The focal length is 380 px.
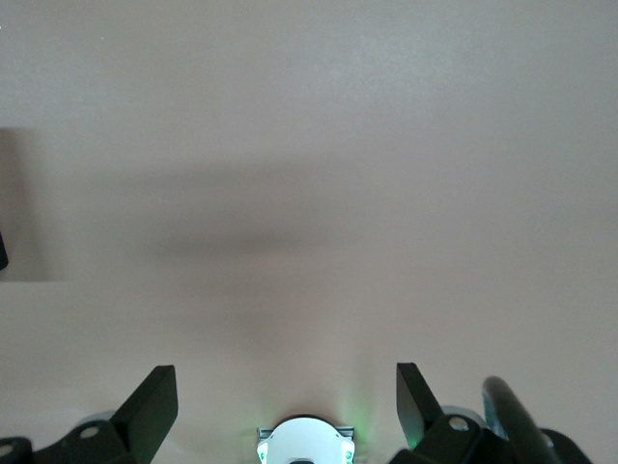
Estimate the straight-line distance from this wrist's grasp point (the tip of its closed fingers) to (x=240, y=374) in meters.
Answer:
0.57

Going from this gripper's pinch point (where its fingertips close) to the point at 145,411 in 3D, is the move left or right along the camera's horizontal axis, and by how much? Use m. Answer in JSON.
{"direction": "left", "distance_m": 0.043}

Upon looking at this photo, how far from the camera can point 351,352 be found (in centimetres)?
66.0

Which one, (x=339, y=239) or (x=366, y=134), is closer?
(x=366, y=134)

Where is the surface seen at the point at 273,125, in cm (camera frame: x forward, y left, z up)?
(54.3, 5.5, 15.7)

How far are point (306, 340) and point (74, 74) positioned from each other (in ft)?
1.79

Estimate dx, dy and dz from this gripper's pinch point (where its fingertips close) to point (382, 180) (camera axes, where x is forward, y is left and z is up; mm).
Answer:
(400, -118, 140)

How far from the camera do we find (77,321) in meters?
0.66

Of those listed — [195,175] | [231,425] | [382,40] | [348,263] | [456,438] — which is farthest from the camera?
[231,425]

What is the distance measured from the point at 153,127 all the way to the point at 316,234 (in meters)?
0.29

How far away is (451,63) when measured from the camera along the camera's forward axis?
51.1cm

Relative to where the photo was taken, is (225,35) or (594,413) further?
(594,413)

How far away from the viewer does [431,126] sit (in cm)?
53.7

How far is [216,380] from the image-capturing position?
687 millimetres

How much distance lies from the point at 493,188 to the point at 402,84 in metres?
0.21

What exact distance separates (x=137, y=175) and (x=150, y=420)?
0.52 metres

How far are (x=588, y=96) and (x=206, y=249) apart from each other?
1.989ft

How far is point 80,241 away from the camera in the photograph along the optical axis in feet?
1.99

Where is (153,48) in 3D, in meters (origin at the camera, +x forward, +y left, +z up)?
(0.515, 0.220, 0.257)

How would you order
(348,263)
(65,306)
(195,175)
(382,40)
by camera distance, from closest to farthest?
(382,40) → (195,175) → (348,263) → (65,306)

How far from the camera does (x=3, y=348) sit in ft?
2.22

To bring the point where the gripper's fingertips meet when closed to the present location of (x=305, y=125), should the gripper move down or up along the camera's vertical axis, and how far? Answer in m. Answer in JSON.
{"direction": "up", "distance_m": 0.217}

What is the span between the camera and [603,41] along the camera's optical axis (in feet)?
1.63

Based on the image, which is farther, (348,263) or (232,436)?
(232,436)

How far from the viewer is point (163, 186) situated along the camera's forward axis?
0.58 metres

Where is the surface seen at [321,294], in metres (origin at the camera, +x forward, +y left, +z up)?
(0.625, -0.016, -0.102)

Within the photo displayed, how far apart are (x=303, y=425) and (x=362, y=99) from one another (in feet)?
1.89
